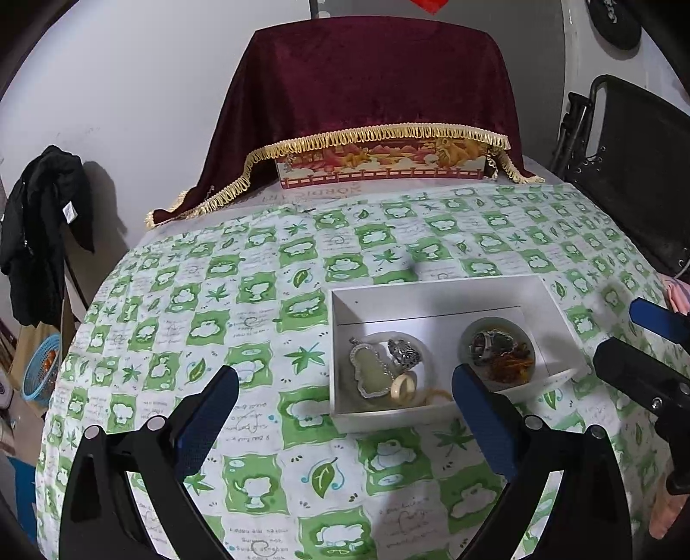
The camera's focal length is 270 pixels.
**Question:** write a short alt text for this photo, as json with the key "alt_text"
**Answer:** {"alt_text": "a white box holding jewellery in two round dishes on a green and white patterned tablecloth, with gripper fingers in front"}

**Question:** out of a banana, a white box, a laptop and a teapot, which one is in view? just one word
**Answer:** box

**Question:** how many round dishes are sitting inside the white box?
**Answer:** two dishes

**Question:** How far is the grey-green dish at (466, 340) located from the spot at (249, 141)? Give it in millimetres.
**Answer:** 442 millimeters.

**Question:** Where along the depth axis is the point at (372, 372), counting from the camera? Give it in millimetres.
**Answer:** 181 millimeters.

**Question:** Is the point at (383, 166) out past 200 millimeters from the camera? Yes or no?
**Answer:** Yes.

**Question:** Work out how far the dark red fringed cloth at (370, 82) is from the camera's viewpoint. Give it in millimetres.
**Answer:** 316 millimeters.

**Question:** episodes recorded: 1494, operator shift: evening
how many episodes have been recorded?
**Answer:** 1494 episodes have been recorded.

